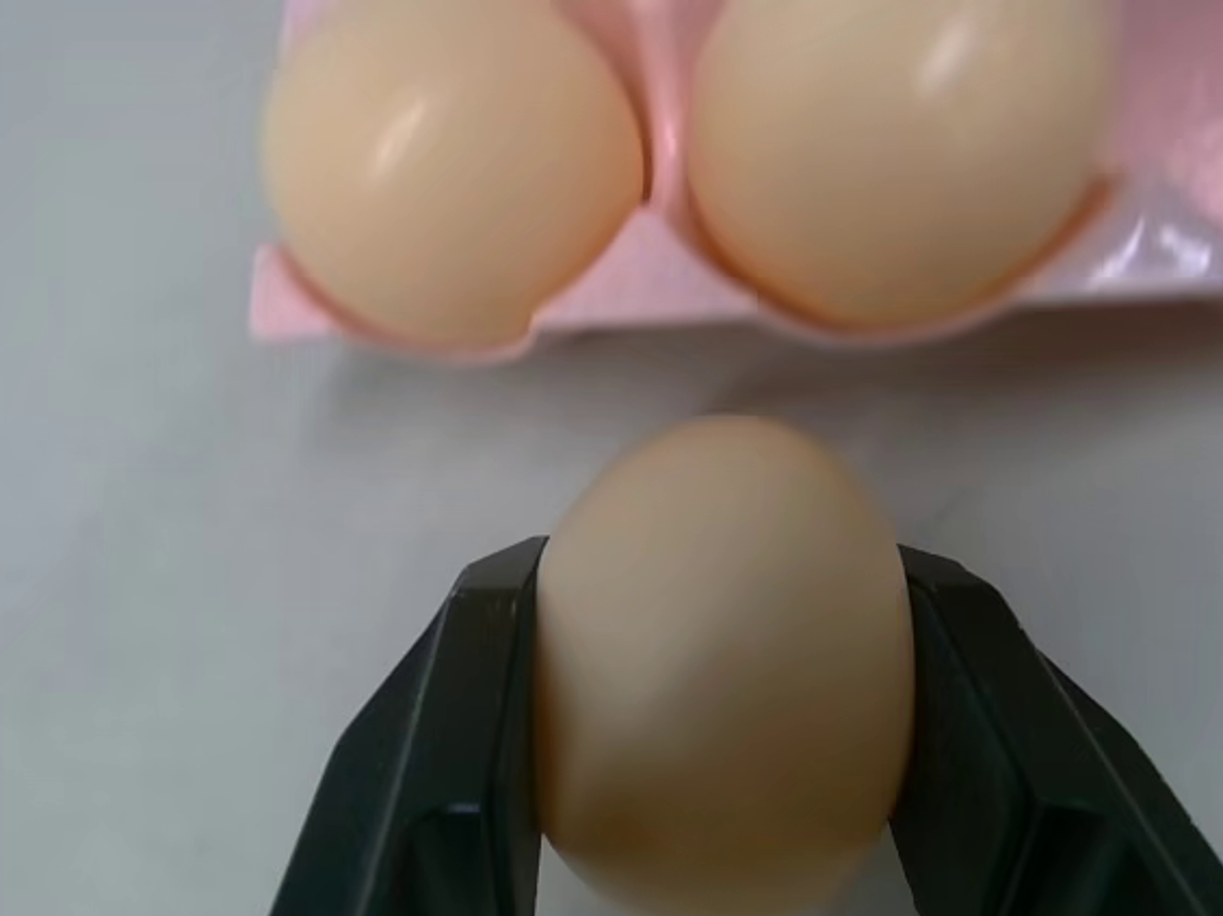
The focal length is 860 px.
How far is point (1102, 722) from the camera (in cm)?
6.7
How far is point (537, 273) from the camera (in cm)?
8.1
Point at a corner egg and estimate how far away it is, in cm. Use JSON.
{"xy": [453, 141], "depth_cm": 7.6}
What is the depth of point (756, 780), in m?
0.070
